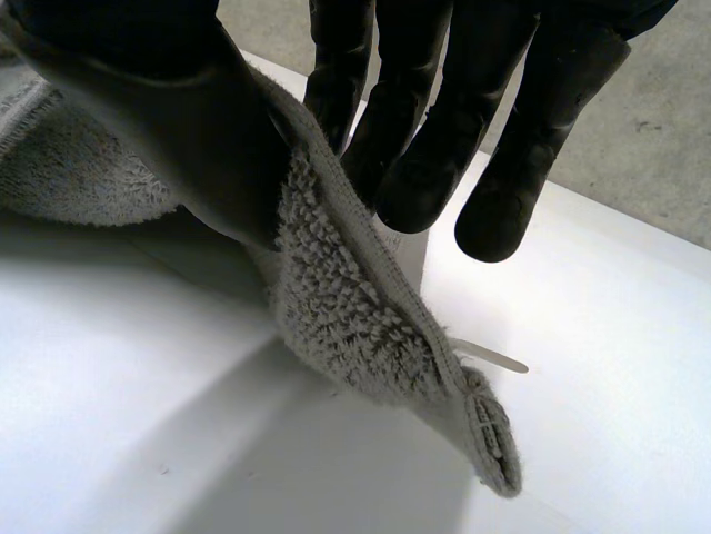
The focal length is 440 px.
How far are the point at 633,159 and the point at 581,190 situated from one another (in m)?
0.071

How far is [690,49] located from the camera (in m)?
0.500

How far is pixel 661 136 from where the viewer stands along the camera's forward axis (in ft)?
1.771

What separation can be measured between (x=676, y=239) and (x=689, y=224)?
26 mm

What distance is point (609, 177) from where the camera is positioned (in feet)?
1.907

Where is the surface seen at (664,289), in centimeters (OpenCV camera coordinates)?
(32.2, 2.7, 44.6)

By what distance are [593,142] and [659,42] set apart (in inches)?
4.97

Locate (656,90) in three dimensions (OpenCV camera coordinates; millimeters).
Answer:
(370, -210, 526)

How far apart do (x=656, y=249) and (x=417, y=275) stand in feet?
1.139

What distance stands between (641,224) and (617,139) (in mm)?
115

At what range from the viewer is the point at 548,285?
0.401 m

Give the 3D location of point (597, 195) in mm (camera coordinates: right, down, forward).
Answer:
(336, -93, 595)

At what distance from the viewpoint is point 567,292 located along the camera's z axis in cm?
40.0

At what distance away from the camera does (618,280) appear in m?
0.437

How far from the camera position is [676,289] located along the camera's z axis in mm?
452

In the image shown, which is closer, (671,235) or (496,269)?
(496,269)

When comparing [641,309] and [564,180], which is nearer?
[641,309]

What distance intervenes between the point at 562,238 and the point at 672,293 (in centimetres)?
11.8

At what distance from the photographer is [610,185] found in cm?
58.4

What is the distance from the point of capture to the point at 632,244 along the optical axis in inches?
20.18
